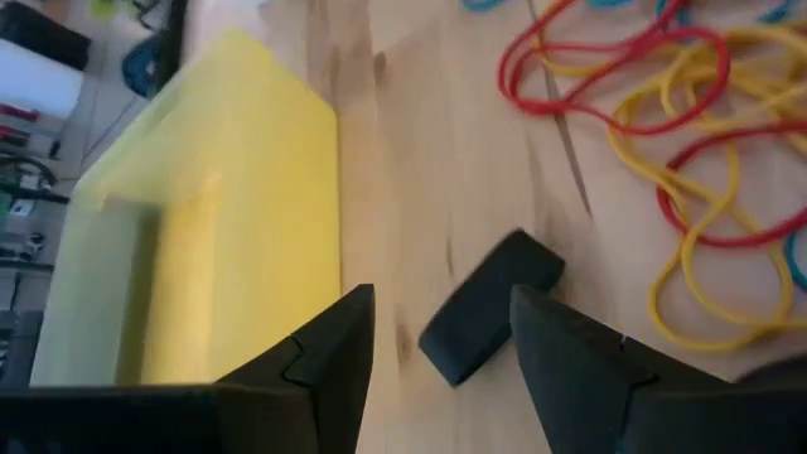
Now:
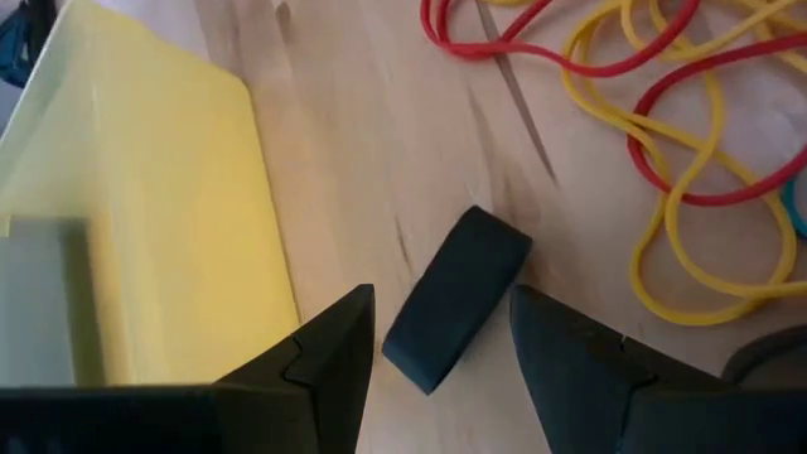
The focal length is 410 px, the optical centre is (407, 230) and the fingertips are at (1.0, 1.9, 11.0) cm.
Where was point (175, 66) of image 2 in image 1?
[288, 88]
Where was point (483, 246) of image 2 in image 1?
[520, 263]
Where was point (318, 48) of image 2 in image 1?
[404, 91]
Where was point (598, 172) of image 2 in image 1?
[629, 213]
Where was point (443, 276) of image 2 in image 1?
[480, 287]
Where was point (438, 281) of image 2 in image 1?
[475, 290]
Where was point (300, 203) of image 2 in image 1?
[363, 217]
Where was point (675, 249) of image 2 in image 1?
[688, 281]
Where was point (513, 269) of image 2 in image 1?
[545, 285]
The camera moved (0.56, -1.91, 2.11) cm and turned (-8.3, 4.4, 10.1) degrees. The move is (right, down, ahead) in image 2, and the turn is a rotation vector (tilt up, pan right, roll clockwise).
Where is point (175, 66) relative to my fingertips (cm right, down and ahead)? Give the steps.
Match in image 1: (288, 88)
Lens distortion: small
With the camera's turn undone = (288, 88) rotated by (8.3, -4.4, -10.1) degrees = (214, 41)
Disparity in x = 214 - 175 = 39 px
Pixels from centre = 214 - 407 = -193 px
Depth = (focal length * move right - pixels from centre * move ahead) / disparity = (410 * 0.56 - (-193) * 2.11) / 39 = (229.6 - (-407.23)) / 39 = 636.83 / 39 = 16.3 cm
Right of the camera = (x - centre x) * depth / focal length = (175 - 407) * 16.3 / 410 = -9.2 cm
Down from the camera = (y - centre y) * depth / focal length = (66 - 230) * 16.3 / 410 = -6.5 cm
From the fingertips = (right, down, depth) - fingertips = (-9.2, -6.5, 16.3) - (1.0, 1.9, 11.0) = (-10.2, -8.4, 5.3) cm
If I closed now, would that point be between the fingertips? no
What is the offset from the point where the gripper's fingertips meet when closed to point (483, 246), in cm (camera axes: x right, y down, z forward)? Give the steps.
Match in image 1: (520, 263)
Lens distortion: small
With the camera's turn undone = (520, 263) rotated by (8.3, -4.4, -10.1) degrees = (486, 186)
Disparity in y = 186 - 246 = -60 px
Pixels from centre = 186 - 230 = -44 px
Depth = (focal length * move down - pixels from centre * move ahead) / disparity = (410 * (-1.91) - (-44) * 2.11) / (-60) = (-783.1 - (-92.84)) / (-60) = -690.26 / (-60) = 11.5 cm
Right of the camera = (x - centre x) * depth / focal length = (483 - 407) * 11.5 / 410 = 2.1 cm
Down from the camera = (y - centre y) * depth / focal length = (246 - 230) * 11.5 / 410 = 0.4 cm
From the fingertips = (right, down, depth) - fingertips = (2.1, 0.4, 11.5) - (1.0, 1.9, 11.0) = (1.1, -1.5, 0.5) cm
If I closed now, would that point be between the fingertips? maybe
